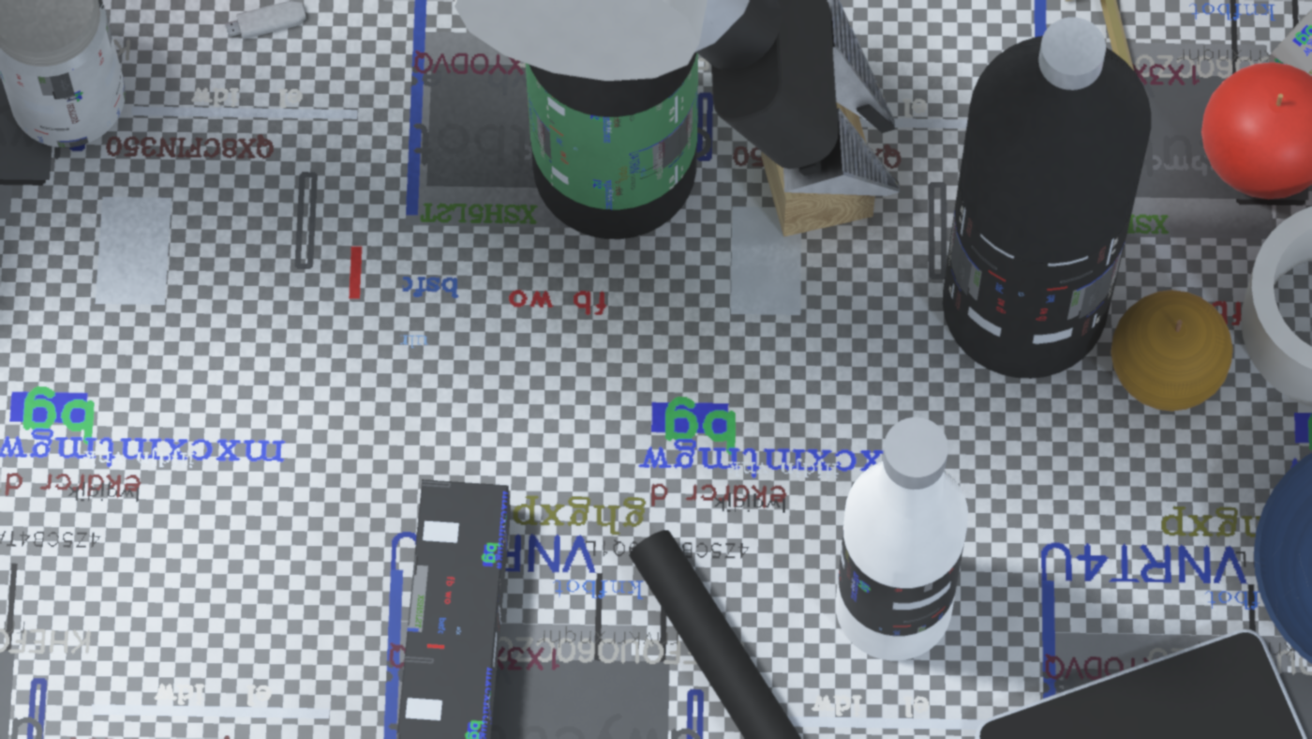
[request] How much distance separates the camera from the plug at column 266, row 20? Tell me briefly.
[reply] Close to 2.48 metres.
[request] Say whether the bottle at column 902, row 546 is located less than 5 metres from the camera that shot this.
[reply] Yes.
[request] Point column 178, row 516 — depth? Answer in a sentence.
[reply] It's 2.38 metres away.
